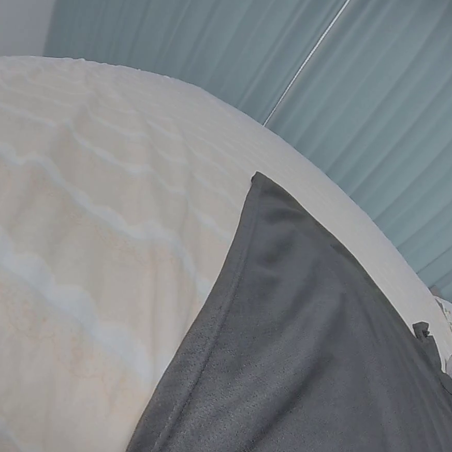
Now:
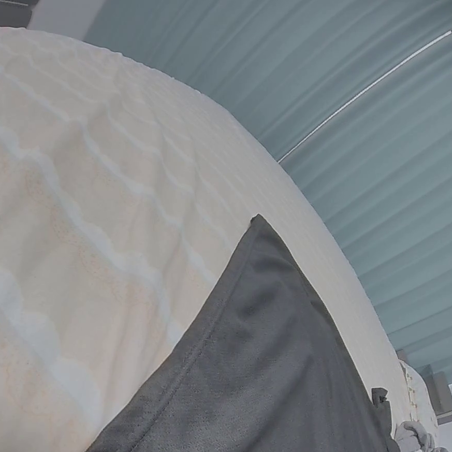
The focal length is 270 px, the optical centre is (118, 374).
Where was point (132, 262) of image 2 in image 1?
[147, 230]
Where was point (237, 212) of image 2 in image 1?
[235, 174]
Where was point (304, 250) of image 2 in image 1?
[311, 200]
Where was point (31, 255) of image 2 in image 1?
[53, 239]
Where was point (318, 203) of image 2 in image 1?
[313, 155]
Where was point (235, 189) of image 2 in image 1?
[228, 154]
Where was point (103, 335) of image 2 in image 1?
[136, 296]
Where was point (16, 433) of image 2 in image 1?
[72, 398]
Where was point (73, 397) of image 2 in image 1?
[121, 355]
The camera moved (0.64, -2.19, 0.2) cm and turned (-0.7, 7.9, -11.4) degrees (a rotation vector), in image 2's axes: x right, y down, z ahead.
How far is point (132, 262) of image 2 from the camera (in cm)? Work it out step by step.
In image 1: (147, 230)
Lens distortion: too large to triangulate
Depth by eye ≈ 16.3 cm
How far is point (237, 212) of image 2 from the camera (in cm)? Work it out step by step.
In image 1: (235, 174)
Lens distortion: too large to triangulate
Depth by eye ≈ 30.0 cm
